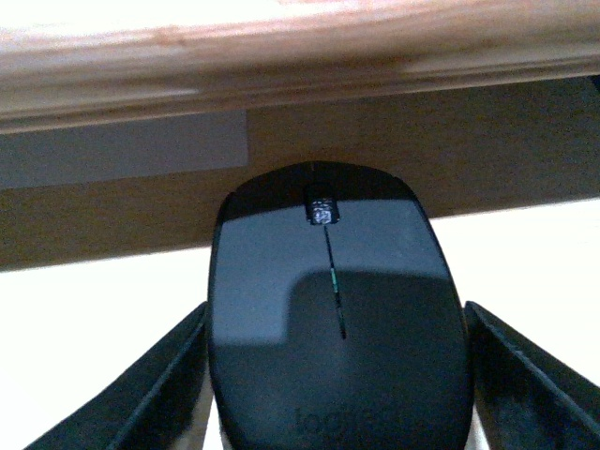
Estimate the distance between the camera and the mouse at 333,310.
8.1 cm
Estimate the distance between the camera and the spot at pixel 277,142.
13.1 cm
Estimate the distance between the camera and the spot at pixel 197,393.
8.8 cm
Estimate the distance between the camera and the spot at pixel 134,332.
10.6 cm
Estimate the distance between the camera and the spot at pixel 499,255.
11.5 cm
